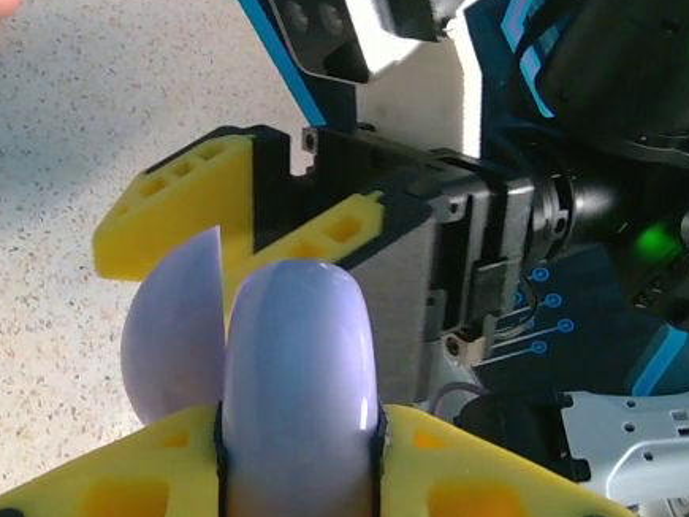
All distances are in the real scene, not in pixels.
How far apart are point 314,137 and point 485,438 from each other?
0.915ft

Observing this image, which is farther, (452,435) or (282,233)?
(282,233)

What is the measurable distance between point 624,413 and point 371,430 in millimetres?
376

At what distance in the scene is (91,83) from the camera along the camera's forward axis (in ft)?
1.16

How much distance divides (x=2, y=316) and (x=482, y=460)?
24.4 centimetres

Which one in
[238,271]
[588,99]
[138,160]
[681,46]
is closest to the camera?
[238,271]

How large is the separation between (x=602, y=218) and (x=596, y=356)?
0.55m

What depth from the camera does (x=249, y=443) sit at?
0.238ft

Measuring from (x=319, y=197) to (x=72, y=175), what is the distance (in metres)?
0.17

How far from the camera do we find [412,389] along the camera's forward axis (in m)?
0.17

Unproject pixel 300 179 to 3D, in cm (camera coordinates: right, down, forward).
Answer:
(-1.6, -2.8, 21.9)

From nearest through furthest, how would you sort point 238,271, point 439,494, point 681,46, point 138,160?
point 439,494, point 238,271, point 681,46, point 138,160

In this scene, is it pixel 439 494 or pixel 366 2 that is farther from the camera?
pixel 366 2

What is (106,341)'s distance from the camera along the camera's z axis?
0.30 m

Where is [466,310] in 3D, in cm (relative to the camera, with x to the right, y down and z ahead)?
(3.3, 1.4, 17.5)

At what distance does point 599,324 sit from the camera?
0.72 m

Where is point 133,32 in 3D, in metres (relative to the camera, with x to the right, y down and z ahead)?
(-0.146, -0.156, 0.407)

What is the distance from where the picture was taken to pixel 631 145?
20.8cm

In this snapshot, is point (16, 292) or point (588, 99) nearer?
point (588, 99)

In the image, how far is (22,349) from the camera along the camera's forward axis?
0.26 metres

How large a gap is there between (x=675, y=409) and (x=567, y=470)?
0.08 m

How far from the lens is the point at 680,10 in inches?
7.05

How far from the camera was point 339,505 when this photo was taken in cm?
7.3
